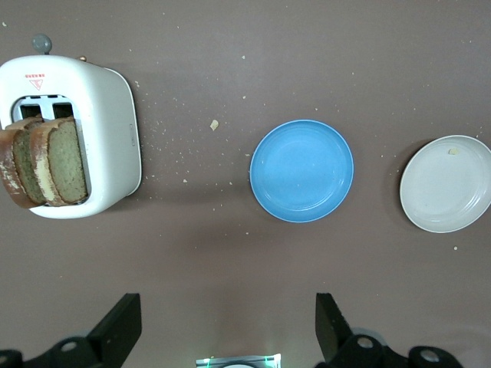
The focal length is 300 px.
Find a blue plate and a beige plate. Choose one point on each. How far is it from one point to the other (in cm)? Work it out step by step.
Blue plate: at (301, 171), depth ≈ 58.5 cm
Beige plate: at (446, 184), depth ≈ 59.9 cm
Offset in the image plane ≈ 30.0 cm
Depth offset = 59.9 - 58.5 = 1.4 cm
Straight-line distance = sqrt(offset in the image plane^2 + depth offset^2) = sqrt(30.0^2 + 1.4^2) = 30.0 cm
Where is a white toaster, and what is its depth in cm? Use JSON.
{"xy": [107, 115], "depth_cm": 42.5}
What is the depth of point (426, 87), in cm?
56.2
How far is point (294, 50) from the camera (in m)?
0.538
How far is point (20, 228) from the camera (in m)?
0.590
